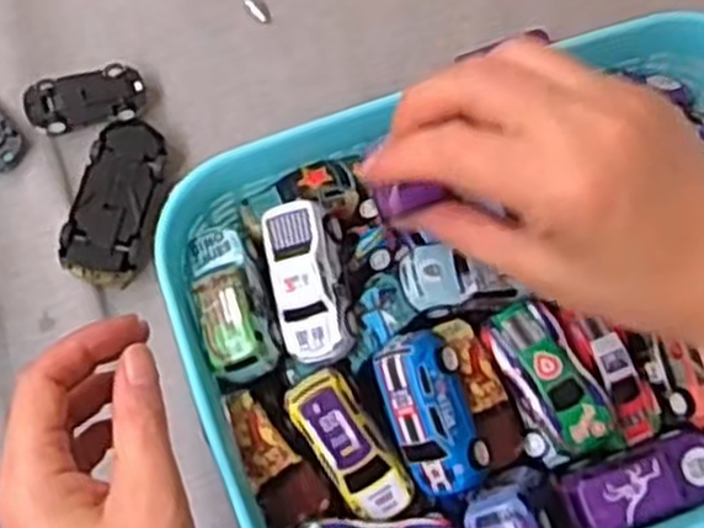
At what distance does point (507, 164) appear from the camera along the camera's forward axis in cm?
30.4

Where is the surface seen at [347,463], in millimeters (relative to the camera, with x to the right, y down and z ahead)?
(-2, 76, 370)

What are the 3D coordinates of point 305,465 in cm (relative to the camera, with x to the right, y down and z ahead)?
(-1.8, 7.9, 38.0)

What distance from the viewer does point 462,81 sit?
31.9 cm

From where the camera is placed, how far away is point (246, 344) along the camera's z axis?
0.372 m

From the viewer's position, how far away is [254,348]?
14.65 inches

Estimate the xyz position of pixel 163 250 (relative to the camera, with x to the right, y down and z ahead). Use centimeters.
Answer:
(-7.4, -0.5, 37.7)

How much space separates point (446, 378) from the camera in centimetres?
37.4

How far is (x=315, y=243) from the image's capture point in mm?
381

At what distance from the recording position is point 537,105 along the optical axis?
1.010ft

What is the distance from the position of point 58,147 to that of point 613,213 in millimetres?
338

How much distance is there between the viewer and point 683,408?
1.326ft

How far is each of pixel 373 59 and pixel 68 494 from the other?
1.133 feet

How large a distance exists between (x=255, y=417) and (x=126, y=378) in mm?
57

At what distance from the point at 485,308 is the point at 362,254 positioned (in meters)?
0.055

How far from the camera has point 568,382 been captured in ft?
1.252
